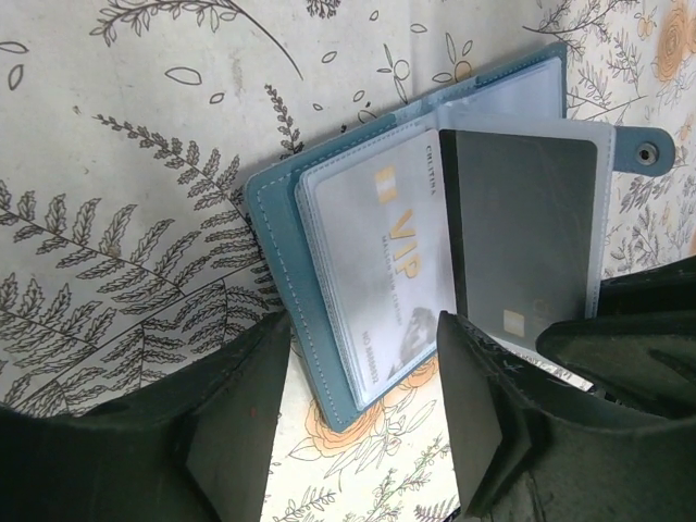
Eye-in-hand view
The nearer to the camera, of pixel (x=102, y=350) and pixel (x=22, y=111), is pixel (x=22, y=111).
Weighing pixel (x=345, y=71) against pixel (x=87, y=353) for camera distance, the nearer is pixel (x=87, y=353).
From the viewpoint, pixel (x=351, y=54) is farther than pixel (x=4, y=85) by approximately five centimetres.
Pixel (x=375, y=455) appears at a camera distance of twenty centimetres.
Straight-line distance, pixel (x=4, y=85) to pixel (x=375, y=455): eighteen centimetres.
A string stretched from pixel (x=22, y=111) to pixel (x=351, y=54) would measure nine centimetres.
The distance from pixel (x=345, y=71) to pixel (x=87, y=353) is eleven centimetres.
